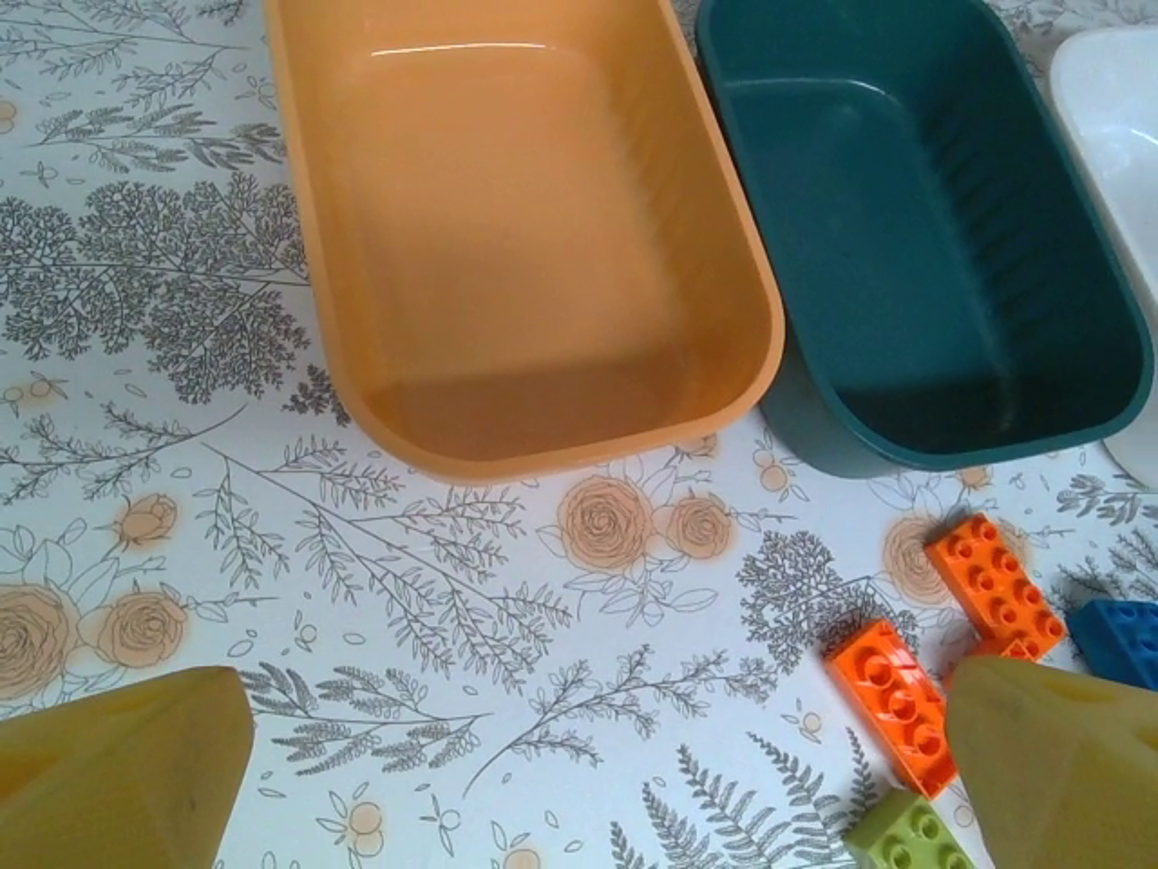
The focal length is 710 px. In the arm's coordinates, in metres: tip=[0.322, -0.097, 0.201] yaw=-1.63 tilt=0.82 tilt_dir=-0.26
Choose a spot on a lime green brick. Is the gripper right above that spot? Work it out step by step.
Lime green brick: pixel (905, 839)
Where the gripper would land: (492, 694)
Error right in the picture ≈ 0.152 m
Error up in the picture ≈ -0.053 m
Picture right, in the arm's axes = (cos(yaw), sin(yaw)) = (cos(-1.63), sin(-1.63)) = (-0.059, -0.998)
Picture up, in the arm's axes = (-sin(yaw), cos(yaw)) = (0.998, -0.059)
Move = error right · picture right + error up · picture up = 0.152 · (-0.059, -0.998) + (-0.053) · (0.998, -0.059) = (-0.062, -0.149) m
Goal = tip + move = (0.322, -0.097) + (-0.062, -0.149) = (0.260, -0.246) m
Distance to move = √((-0.062)² + (-0.149)²) = 0.161 m
Lined up (within 0.02 m)? 0.161 ≥ 0.02, so no
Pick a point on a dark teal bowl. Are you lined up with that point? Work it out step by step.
Dark teal bowl: pixel (923, 238)
Where the gripper would land: (492, 694)
Error right in the picture ≈ 0.218 m
Error up in the picture ≈ 0.223 m
Picture right, in the arm's axes = (cos(yaw), sin(yaw)) = (cos(-1.63), sin(-1.63)) = (-0.059, -0.998)
Picture up, in the arm's axes = (-sin(yaw), cos(yaw)) = (0.998, -0.059)
Move = error right · picture right + error up · picture up = 0.218 · (-0.059, -0.998) + 0.223 · (0.998, -0.059) = (0.210, -0.231) m
Goal = tip + move = (0.322, -0.097) + (0.210, -0.231) = (0.532, -0.328) m
Distance to move = √(0.210² + (-0.231)²) = 0.312 m
Lined up (within 0.02 m)? 0.312 ≥ 0.02, so no
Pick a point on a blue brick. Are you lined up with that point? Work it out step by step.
Blue brick: pixel (1120, 638)
Where the gripper would land: (492, 694)
Error right in the picture ≈ 0.262 m
Error up in the picture ≈ 0.019 m
Picture right, in the arm's axes = (cos(yaw), sin(yaw)) = (cos(-1.63), sin(-1.63)) = (-0.059, -0.998)
Picture up, in the arm's axes = (-sin(yaw), cos(yaw)) = (0.998, -0.059)
Move = error right · picture right + error up · picture up = 0.262 · (-0.059, -0.998) + 0.019 · (0.998, -0.059) = (0.004, -0.263) m
Goal = tip + move = (0.322, -0.097) + (0.004, -0.263) = (0.326, -0.360) m
Distance to move = √(0.004² + (-0.263)²) = 0.263 m
Lined up (within 0.02 m)? 0.263 ≥ 0.02, so no
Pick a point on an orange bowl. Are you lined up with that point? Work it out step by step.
Orange bowl: pixel (527, 238)
Where the gripper would land: (492, 694)
Error right in the picture ≈ 0.008 m
Error up in the picture ≈ 0.197 m
Picture right, in the arm's axes = (cos(yaw), sin(yaw)) = (cos(-1.63), sin(-1.63)) = (-0.059, -0.998)
Picture up, in the arm's axes = (-sin(yaw), cos(yaw)) = (0.998, -0.059)
Move = error right · picture right + error up · picture up = 0.008 · (-0.059, -0.998) + 0.197 · (0.998, -0.059) = (0.196, -0.020) m
Goal = tip + move = (0.322, -0.097) + (0.196, -0.020) = (0.518, -0.117) m
Distance to move = √(0.196² + (-0.020)²) = 0.197 m
Lined up (within 0.02 m)? 0.197 ≥ 0.02, so no
